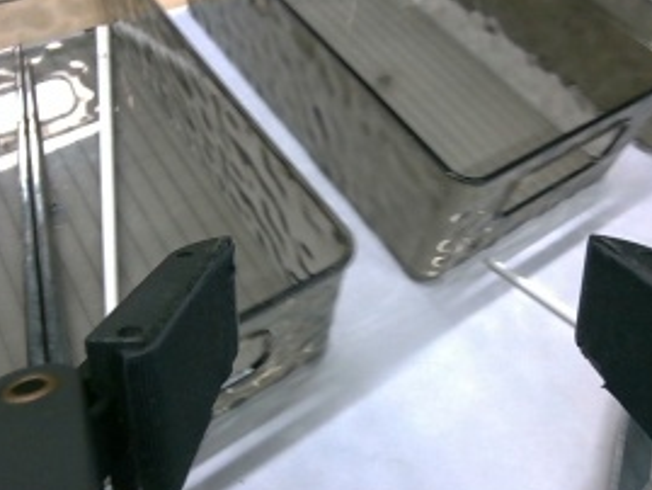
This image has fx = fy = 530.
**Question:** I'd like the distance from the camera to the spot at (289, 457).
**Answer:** 20.5 centimetres.

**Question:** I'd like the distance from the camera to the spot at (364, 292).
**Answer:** 24.7 centimetres.

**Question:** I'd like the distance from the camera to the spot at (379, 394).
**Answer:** 22.1 centimetres.

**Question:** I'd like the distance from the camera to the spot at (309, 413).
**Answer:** 21.5 centimetres.

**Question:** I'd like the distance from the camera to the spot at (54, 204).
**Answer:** 26.0 centimetres.

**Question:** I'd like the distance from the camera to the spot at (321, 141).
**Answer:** 27.2 centimetres.

